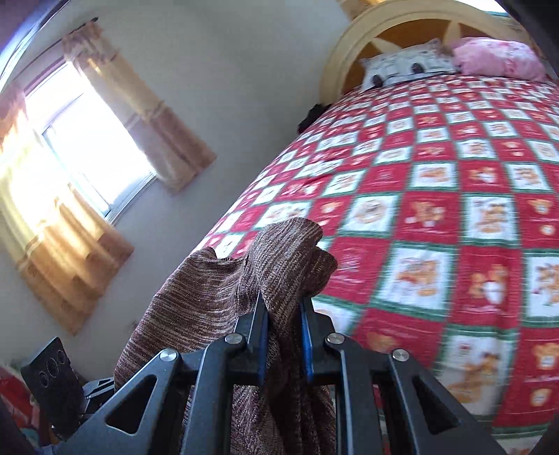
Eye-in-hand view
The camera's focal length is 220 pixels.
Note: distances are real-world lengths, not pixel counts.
measured distance point <242, 204> to point <287, 195> = 0.196 meters.
camera range to point <414, 261> = 0.219 meters.
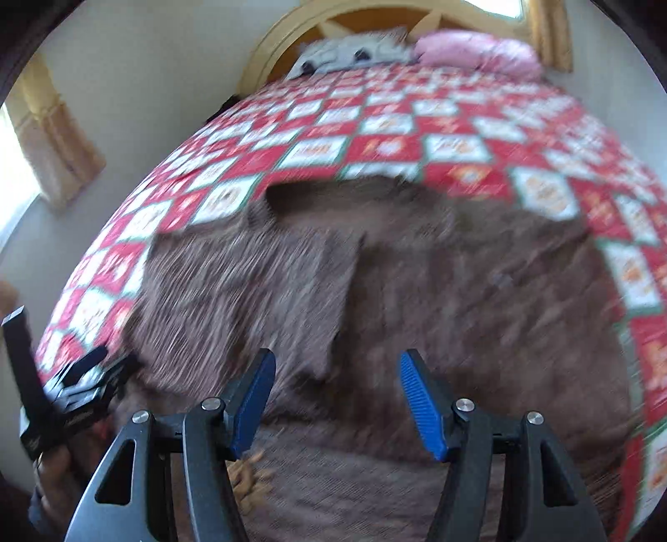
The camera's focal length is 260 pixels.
measured distance point <252, 324> to point <178, 180> = 0.427 meters.
camera range to point <453, 431> = 0.062 meters.
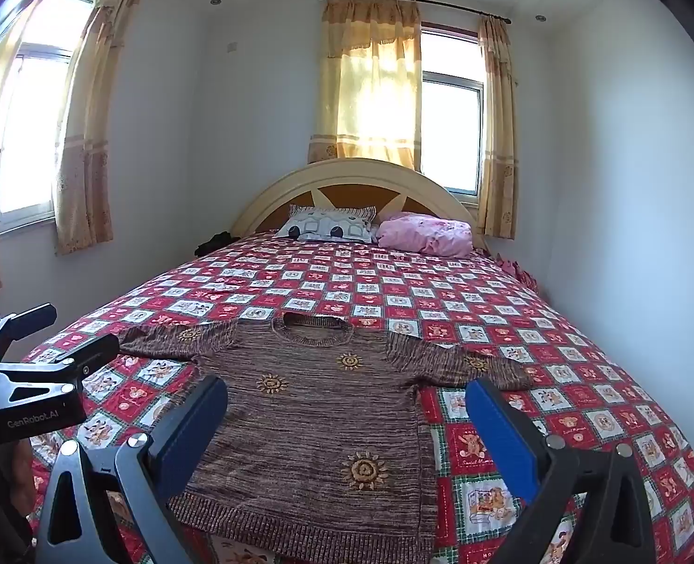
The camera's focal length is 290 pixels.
measured distance point <343, 76> to point <409, 67> = 0.498 meters.
camera range to point <409, 67> = 1.657 meters.
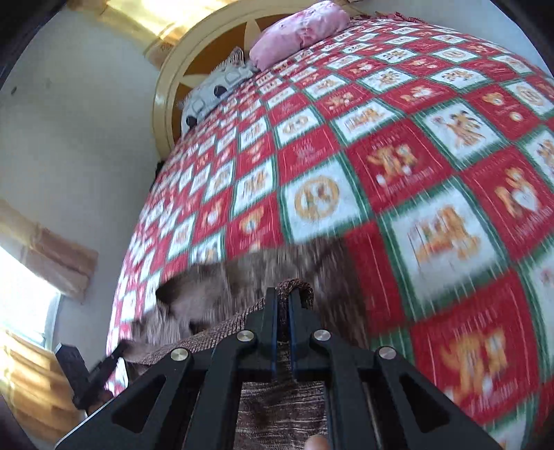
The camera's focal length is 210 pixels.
measured distance point <224, 62> to point <231, 209> = 1.276 meters.
camera range to point <402, 77> = 0.228 meters.
